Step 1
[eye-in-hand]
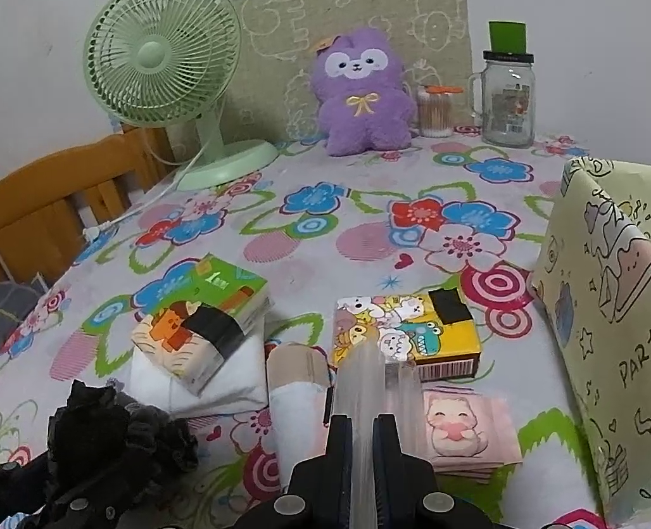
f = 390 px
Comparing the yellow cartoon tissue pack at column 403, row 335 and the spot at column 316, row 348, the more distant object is the spot at column 316, row 348.
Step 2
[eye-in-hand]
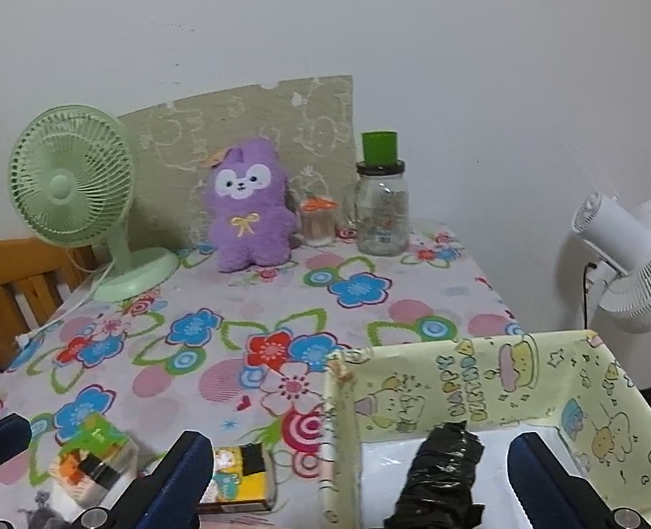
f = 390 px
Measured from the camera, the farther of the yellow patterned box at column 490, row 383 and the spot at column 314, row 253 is the spot at column 314, row 253.
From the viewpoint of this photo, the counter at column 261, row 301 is 0.516 metres away.
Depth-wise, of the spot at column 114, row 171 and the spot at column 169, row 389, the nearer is the spot at column 169, row 389.
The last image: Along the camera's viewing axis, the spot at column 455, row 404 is 0.250 metres out.
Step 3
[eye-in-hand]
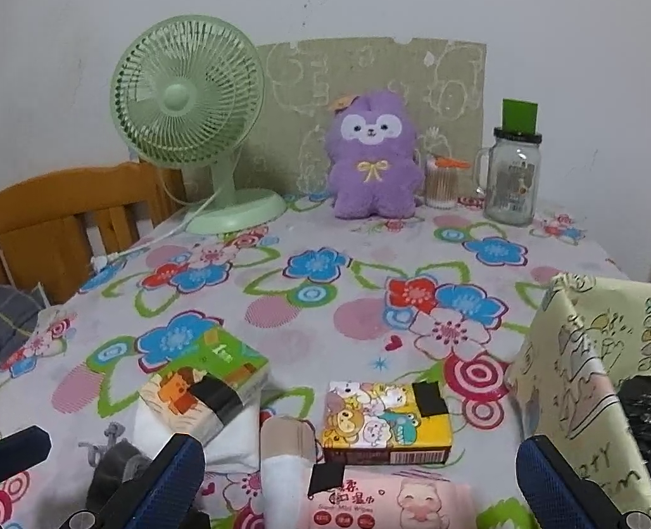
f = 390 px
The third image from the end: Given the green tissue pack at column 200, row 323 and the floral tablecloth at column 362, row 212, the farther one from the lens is the floral tablecloth.
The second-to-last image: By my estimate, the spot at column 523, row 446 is 0.093 metres from the camera.
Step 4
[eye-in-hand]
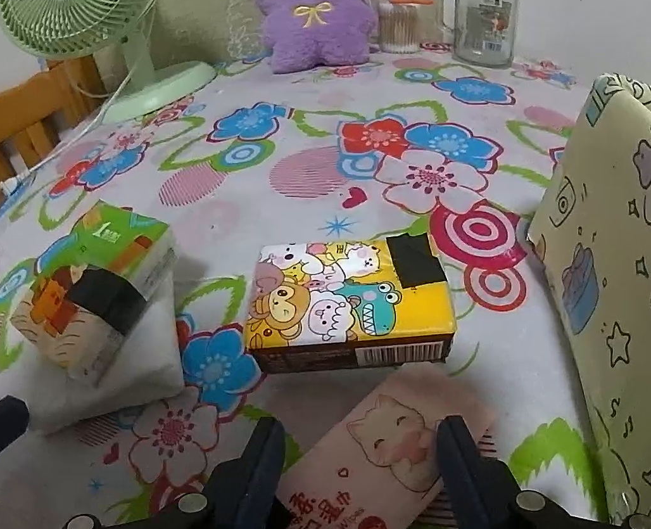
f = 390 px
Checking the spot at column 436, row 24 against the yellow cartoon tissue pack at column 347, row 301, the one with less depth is the yellow cartoon tissue pack at column 347, row 301.
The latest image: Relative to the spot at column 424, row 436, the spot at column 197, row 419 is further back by 0.023 metres.
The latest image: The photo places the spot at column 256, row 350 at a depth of 0.129 metres.
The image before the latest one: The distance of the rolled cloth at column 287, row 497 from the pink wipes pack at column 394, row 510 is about 0.056 metres.
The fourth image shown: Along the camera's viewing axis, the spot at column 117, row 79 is 0.561 metres out.
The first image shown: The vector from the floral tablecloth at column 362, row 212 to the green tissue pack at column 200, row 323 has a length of 0.220 metres.
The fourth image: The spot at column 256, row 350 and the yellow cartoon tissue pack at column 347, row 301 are 0.036 metres apart.
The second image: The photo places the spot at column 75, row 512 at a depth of 0.219 metres.
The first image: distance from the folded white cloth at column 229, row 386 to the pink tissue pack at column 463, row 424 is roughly 0.120 metres
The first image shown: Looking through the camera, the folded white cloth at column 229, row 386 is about 0.196 metres away.
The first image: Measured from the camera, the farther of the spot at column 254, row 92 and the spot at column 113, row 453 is the spot at column 254, row 92.
